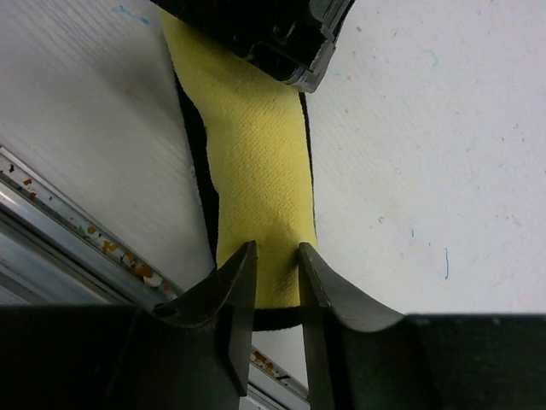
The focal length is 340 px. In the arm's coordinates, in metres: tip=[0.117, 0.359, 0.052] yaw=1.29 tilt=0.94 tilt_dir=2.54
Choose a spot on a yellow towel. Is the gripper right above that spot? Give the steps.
Yellow towel: at (257, 154)
Going straight down, the gripper lands at: (272, 249)
Gap right in the picture ~ -0.008 m
Gap up in the picture ~ 0.042 m
Picture right, in the arm's axes = (cos(yaw), sin(yaw)) = (cos(1.29), sin(1.29)) = (0.277, 0.961)
Picture up, in the arm's axes = (-sin(yaw), cos(yaw)) = (-0.961, 0.277)
Move = gap right * picture right + gap up * picture up = -0.008 * (0.277, 0.961) + 0.042 * (-0.961, 0.277) = (-0.043, 0.004) m
New position = tip + move = (0.117, 0.359) + (-0.043, 0.004) = (0.074, 0.363) m
Length of the move = sqrt((-0.043)**2 + 0.004**2) = 0.043 m
Lined up (within 0.02 m)? 0.043 >= 0.02, so no
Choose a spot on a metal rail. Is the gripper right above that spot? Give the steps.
Metal rail: at (78, 222)
Going straight down, the gripper lands at: (272, 249)
Gap right in the picture ~ -0.084 m
Gap up in the picture ~ 0.012 m
Picture right, in the arm's axes = (cos(yaw), sin(yaw)) = (cos(1.29), sin(1.29)) = (0.277, 0.961)
Picture up, in the arm's axes = (-sin(yaw), cos(yaw)) = (-0.961, 0.277)
Move = gap right * picture right + gap up * picture up = -0.084 * (0.277, 0.961) + 0.012 * (-0.961, 0.277) = (-0.035, -0.077) m
New position = tip + move = (0.117, 0.359) + (-0.035, -0.077) = (0.082, 0.282) m
Length of the move = sqrt((-0.035)**2 + (-0.077)**2) = 0.085 m
Lined up (within 0.02 m)? 0.085 >= 0.02, so no
